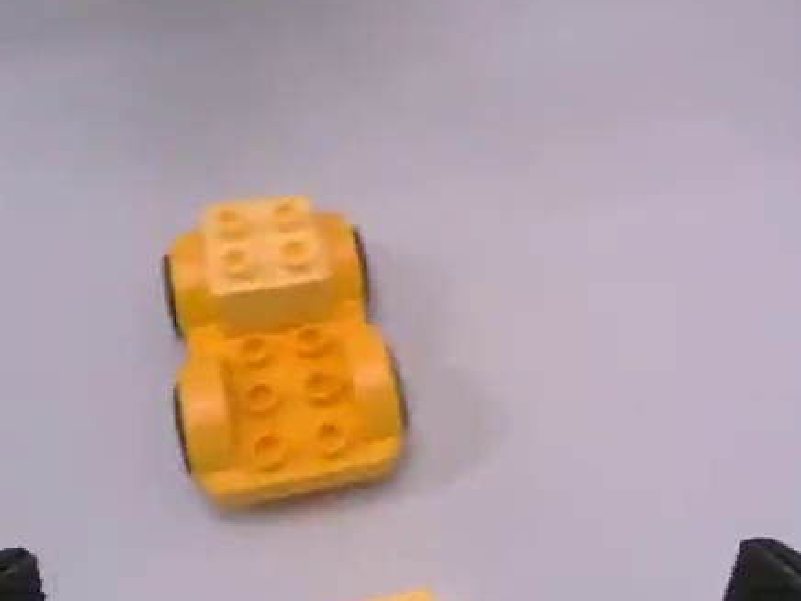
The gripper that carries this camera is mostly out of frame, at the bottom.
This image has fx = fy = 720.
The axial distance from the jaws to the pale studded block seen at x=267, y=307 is 11.4 centimetres.
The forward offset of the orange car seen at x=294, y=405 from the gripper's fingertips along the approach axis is 9.6 centimetres.
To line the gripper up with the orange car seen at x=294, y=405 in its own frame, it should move 2.5 centimetres to the left and 3.3 centimetres down.
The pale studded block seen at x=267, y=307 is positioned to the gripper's left.
